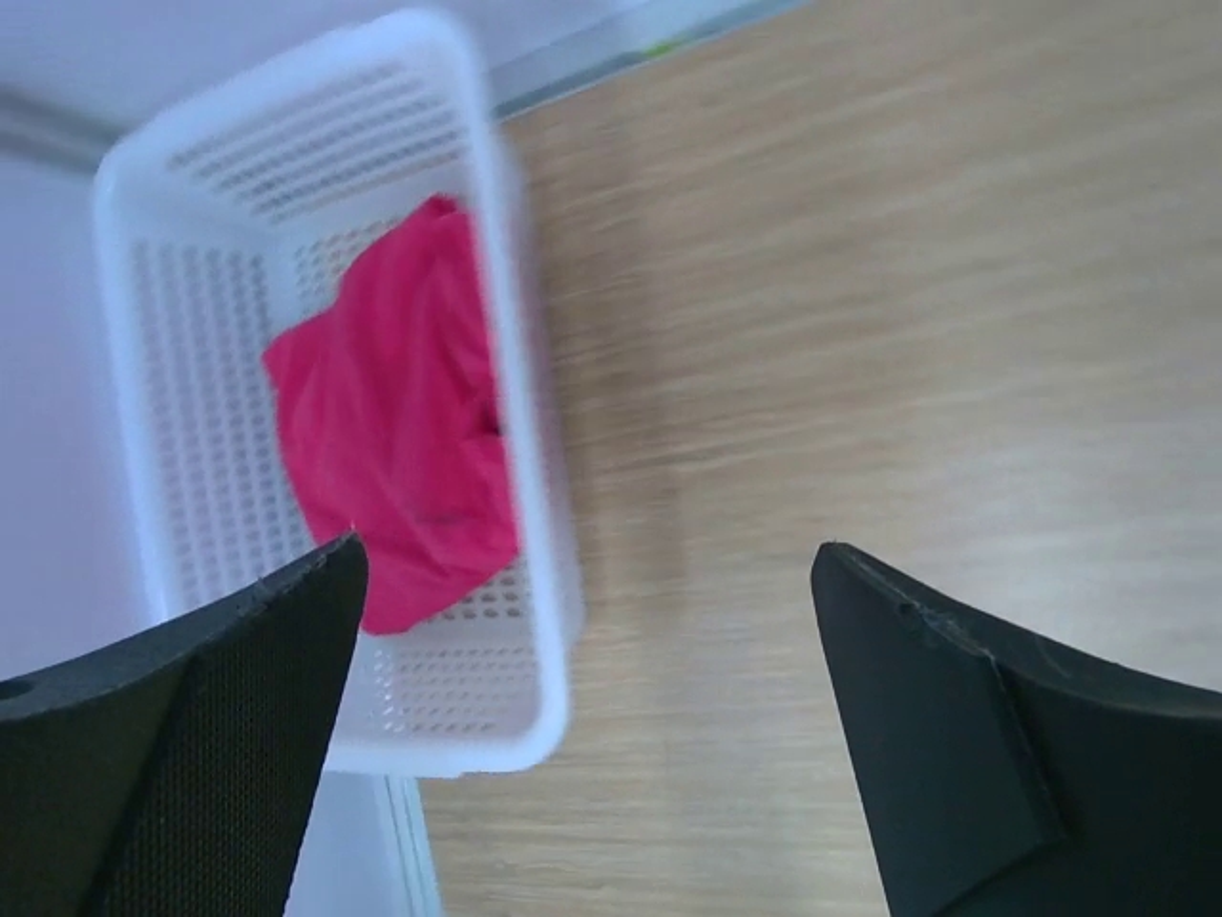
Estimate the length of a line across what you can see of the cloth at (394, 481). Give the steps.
Physical size ~ 22.0 cm
Edges: (362, 254), (415, 623)
Size in the image = sqrt((415 - 362)**2 + (623 - 254)**2) = 373 px
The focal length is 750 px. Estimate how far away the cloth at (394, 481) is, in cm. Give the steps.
Depth = focal length * physical size / size in the image = 750 * 22.0 / 373 = 44.2 cm
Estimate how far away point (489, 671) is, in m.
0.451
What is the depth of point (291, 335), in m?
0.467
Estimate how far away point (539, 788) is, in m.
0.455
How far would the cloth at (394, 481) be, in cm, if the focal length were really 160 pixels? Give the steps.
Depth = focal length * physical size / size in the image = 160 * 22.0 / 373 = 9.4 cm
